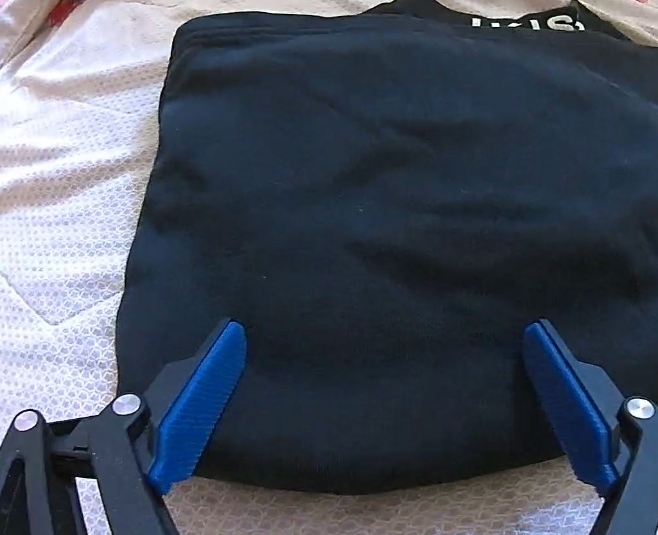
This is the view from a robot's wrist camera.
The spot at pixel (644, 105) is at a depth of 14 cm.
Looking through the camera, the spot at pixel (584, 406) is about 7 cm away.
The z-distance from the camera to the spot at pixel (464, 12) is 22 cm.
